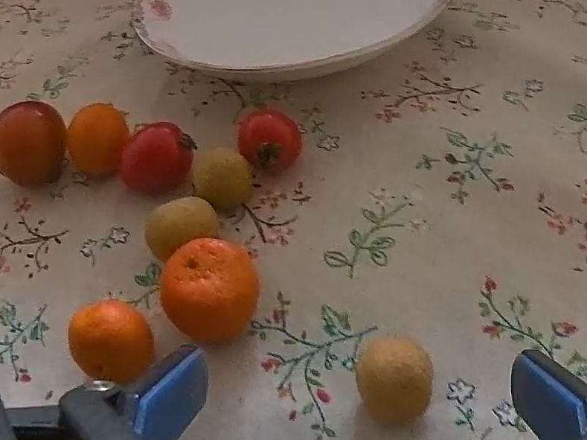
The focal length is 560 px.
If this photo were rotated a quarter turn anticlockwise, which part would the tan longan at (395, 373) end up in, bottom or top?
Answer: top
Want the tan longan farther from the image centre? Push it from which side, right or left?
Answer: left
